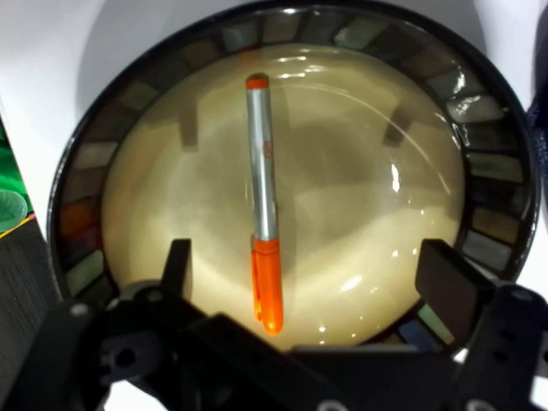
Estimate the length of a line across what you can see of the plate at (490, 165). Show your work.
Physical span ≈ 19.1 cm
Opposite edges: (59, 172), (534, 177)
Span in the image = √((534 - 59)² + (177 - 172)²) = 475 px
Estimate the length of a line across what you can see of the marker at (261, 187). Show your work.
Physical span ≈ 13.3 cm
Opposite edges: (256, 76), (269, 333)
Span in the image = √((269 - 256)² + (333 - 76)²) = 257 px
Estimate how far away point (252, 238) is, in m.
0.22
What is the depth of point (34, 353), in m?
0.09
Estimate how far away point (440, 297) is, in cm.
14.2
